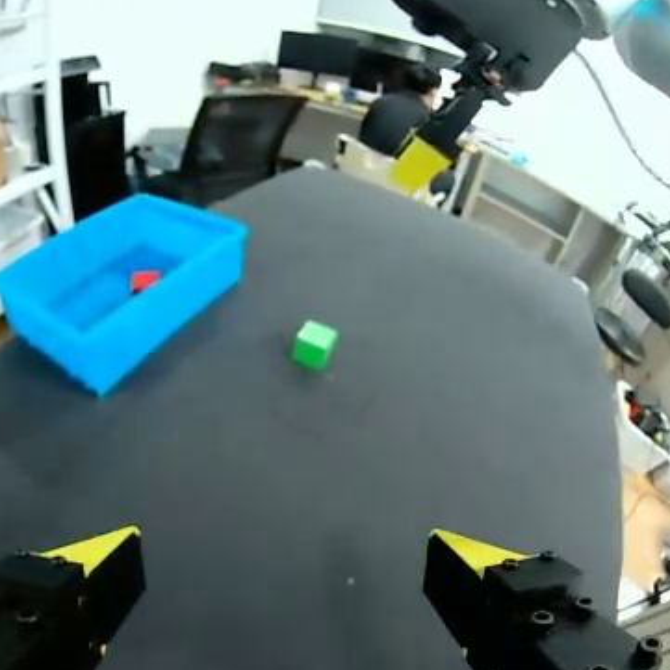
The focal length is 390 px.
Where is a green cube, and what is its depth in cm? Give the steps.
Pixel: (314, 346)
Edge pixels: (306, 367), (322, 323)
Apparent span = sqrt((322 - 306)^2 + (367 - 323)^2) = 47 px
Actual span ≈ 4.3 cm
Distance = focal length * actual span / apparent span = 390 * 4.3 / 47 = 35.7 cm
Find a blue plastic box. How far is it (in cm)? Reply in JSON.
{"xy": [71, 307], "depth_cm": 37.3}
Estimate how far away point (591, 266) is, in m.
2.065
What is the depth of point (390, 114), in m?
1.439
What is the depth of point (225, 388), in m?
0.336
